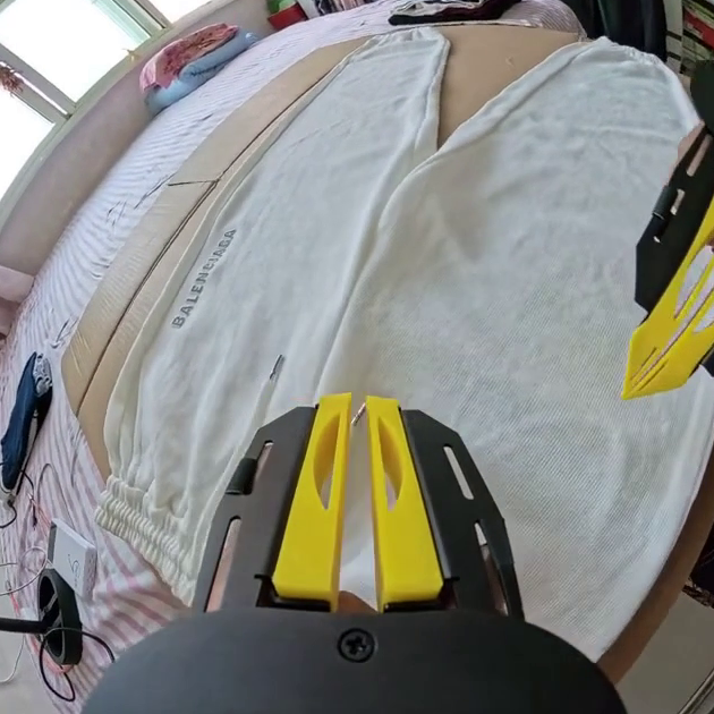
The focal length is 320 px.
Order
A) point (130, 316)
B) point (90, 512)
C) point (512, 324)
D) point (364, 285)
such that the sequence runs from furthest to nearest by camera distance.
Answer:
point (130, 316)
point (90, 512)
point (364, 285)
point (512, 324)

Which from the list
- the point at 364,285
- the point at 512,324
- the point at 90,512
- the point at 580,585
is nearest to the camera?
the point at 580,585

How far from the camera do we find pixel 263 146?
56.4 cm

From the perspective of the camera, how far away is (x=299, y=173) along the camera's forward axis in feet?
1.55

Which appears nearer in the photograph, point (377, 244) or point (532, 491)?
point (532, 491)

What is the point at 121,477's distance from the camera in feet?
1.07

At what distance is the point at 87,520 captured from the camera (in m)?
0.41

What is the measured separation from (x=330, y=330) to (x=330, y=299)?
4.5 centimetres

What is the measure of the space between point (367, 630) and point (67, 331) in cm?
120.3

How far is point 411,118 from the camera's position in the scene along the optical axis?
1.416 ft

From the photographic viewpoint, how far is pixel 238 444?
29.7cm

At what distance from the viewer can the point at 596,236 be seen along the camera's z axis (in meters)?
0.26

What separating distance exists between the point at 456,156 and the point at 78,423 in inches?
31.92

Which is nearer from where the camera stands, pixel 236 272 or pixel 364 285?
pixel 364 285

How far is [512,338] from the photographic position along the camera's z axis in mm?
254

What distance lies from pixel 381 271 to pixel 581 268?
0.640 feet

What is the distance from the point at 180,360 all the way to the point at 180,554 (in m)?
0.25

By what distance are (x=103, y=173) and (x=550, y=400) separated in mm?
2964

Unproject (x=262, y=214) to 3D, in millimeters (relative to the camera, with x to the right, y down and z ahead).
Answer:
(-145, -225, 465)

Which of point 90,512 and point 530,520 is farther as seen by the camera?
point 90,512

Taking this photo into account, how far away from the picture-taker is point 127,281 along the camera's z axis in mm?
609

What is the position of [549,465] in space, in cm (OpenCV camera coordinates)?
(14.5, 7.7, 20.5)

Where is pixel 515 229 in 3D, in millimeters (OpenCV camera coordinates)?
(160, -133, 294)
